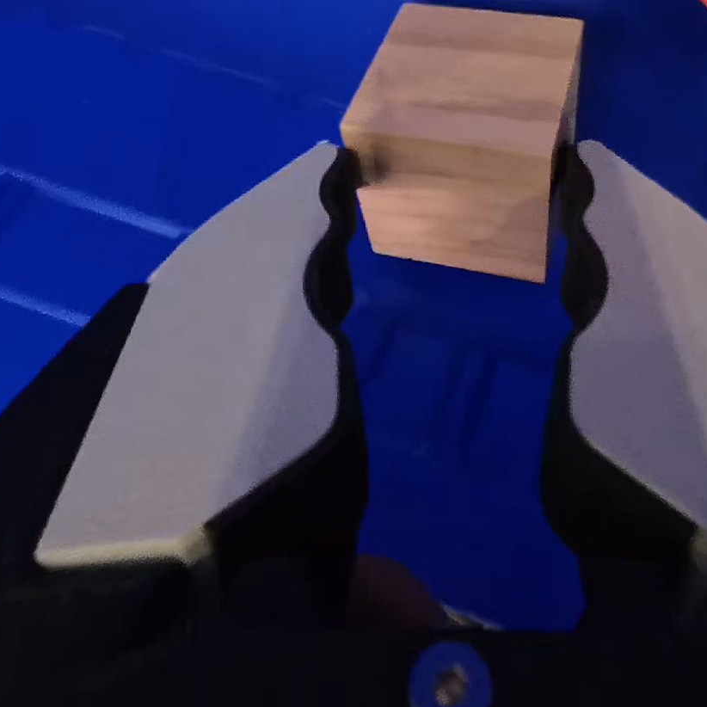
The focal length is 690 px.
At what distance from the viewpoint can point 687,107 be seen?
5.24 inches

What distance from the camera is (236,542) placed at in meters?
0.07

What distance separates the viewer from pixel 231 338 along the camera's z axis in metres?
0.09

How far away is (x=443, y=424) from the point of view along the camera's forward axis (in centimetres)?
14.8

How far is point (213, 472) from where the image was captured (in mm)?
74

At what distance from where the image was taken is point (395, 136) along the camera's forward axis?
0.386ft

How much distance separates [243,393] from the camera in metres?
0.08

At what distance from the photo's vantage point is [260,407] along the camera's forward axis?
0.08 meters

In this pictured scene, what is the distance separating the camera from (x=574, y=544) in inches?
3.08

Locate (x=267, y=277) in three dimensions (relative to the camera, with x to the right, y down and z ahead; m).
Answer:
(-0.011, -0.011, 0.095)

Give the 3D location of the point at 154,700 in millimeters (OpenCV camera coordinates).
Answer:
(-13, 23, 57)
